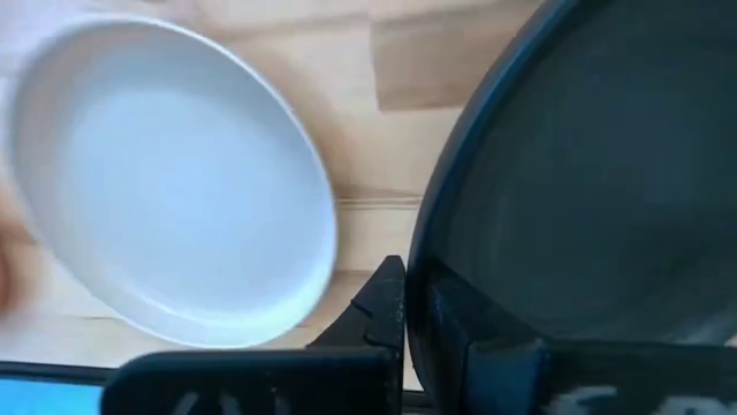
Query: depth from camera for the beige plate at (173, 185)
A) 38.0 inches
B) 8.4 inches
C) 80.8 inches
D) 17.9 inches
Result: B) 8.4 inches
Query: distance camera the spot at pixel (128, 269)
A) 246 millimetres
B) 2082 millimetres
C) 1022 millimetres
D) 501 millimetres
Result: A) 246 millimetres
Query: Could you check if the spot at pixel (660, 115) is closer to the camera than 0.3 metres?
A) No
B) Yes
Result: B) Yes
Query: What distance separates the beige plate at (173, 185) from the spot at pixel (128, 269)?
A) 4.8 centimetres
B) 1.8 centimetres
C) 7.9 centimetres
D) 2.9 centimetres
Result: C) 7.9 centimetres
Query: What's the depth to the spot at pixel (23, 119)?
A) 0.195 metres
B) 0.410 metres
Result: A) 0.195 metres
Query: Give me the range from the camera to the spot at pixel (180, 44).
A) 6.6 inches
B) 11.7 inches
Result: A) 6.6 inches
